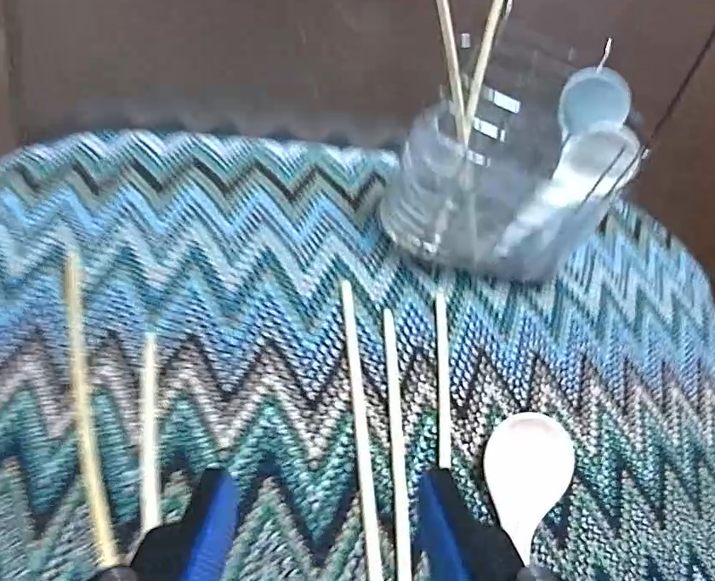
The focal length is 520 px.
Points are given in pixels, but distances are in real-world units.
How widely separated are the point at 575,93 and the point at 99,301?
12.17 inches

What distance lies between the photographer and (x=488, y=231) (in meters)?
0.321

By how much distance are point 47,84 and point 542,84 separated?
1.298ft

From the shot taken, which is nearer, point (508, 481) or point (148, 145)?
point (508, 481)

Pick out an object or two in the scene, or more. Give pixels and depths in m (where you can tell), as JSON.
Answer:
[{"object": "white spoon", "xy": [525, 477], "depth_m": 0.240}, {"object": "clear utensil holder", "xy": [496, 196]}, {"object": "zigzag-patterned cloth", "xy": [249, 247], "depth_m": 0.316}]

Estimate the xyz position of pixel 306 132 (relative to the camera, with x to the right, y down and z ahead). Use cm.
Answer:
(-4.1, -13.0, 41.5)

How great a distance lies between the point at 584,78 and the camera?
285 millimetres

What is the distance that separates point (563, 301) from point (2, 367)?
1.168 feet

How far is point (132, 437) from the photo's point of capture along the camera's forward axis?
218 millimetres

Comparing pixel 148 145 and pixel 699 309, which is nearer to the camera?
pixel 148 145

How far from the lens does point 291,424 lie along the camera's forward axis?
245mm

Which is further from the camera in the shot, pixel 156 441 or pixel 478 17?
pixel 478 17

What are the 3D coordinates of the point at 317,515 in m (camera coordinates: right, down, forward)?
(-0.017, 0.100, 0.217)

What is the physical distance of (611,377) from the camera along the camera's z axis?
1.067 ft

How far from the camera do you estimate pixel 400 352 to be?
0.957 feet

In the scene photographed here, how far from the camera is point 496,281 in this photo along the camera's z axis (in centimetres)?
35.4

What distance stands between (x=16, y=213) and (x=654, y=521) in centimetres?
43.8

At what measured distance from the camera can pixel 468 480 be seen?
248 millimetres
